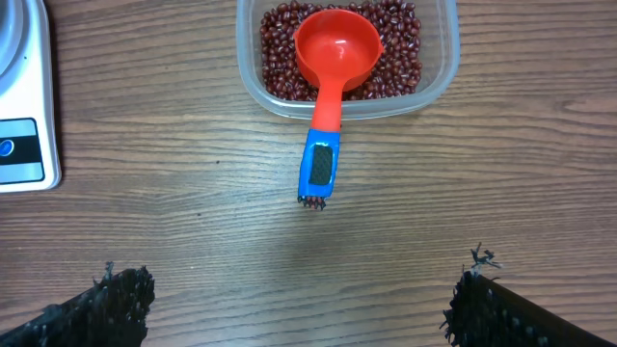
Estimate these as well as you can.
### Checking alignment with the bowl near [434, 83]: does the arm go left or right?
It's right for the bowl near [434, 83].

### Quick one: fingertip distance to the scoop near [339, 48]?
It's 21.7 centimeters.

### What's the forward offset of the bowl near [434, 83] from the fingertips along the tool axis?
Approx. 16.1 centimeters.

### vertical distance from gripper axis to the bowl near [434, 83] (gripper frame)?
Looks like 3.6 centimeters up.

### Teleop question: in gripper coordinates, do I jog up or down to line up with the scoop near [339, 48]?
Go up.

